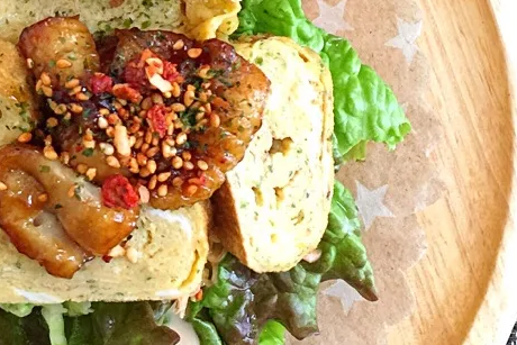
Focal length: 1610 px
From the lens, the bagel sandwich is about 35.2 cm away.
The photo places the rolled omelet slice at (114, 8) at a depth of 38.2 cm.
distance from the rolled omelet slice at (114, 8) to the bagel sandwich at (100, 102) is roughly 3.7 cm
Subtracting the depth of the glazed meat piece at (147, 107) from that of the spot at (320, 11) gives 6.2 cm.
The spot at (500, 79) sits 41.0 cm from the camera.
